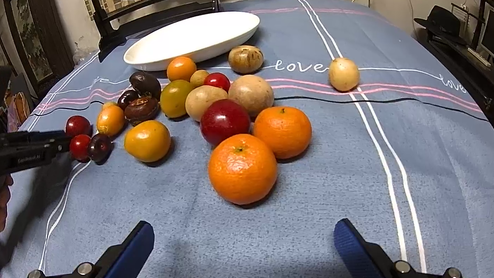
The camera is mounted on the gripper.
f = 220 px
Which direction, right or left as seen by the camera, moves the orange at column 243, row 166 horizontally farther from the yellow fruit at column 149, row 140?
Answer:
right
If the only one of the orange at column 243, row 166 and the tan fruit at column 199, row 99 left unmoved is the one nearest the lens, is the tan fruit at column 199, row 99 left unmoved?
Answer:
no
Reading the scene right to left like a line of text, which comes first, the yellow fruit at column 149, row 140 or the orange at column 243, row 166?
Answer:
the orange
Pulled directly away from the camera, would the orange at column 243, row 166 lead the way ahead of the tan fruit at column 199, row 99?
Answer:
no
